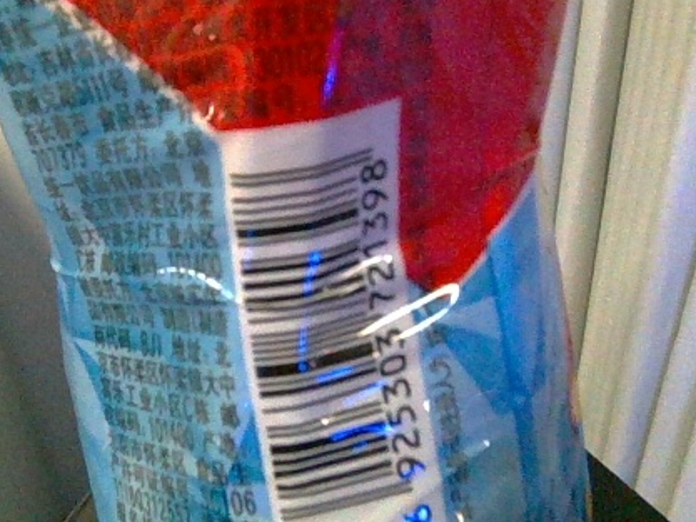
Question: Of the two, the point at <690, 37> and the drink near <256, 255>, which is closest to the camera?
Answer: The drink near <256, 255>

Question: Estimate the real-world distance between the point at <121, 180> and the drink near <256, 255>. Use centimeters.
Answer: 1.5 cm

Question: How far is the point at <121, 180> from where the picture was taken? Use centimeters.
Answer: 6.0 cm

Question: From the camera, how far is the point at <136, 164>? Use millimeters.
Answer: 59 mm

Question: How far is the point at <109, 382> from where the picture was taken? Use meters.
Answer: 0.065 m

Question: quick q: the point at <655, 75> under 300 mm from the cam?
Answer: No

